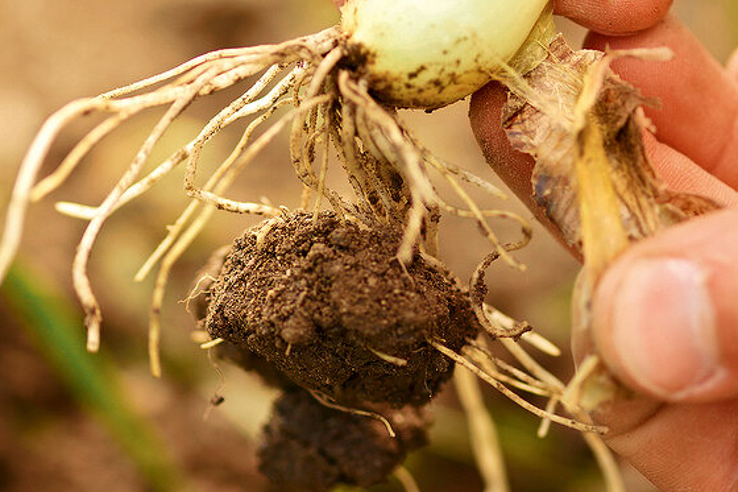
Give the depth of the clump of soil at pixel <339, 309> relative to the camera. 17.0 centimetres.
